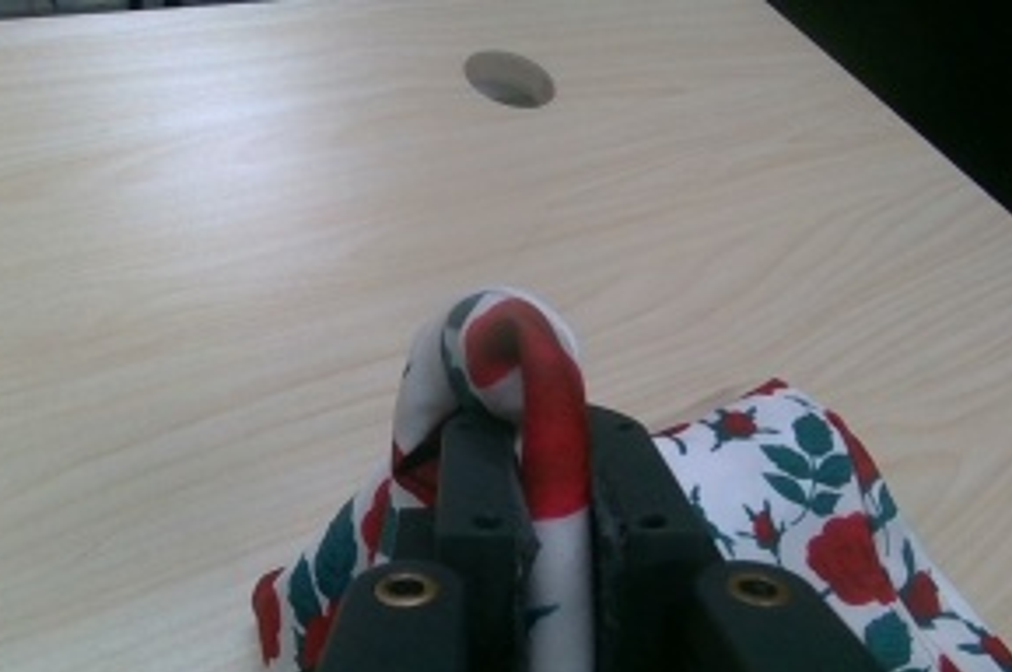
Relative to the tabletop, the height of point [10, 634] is 0.0 centimeters.
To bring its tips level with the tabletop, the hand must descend 12.9 centimeters.
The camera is 22.3 centimeters above the tabletop.
